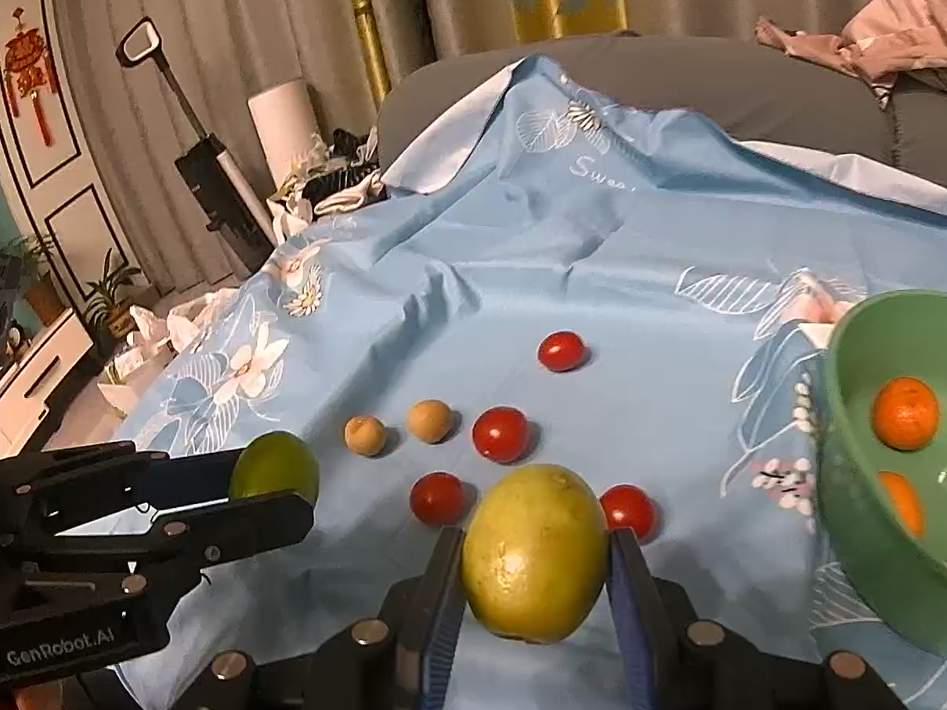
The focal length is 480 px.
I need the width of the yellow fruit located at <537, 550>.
It's about 32 mm across.
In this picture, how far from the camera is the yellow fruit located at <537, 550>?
It's roughly 98 mm from the lens.
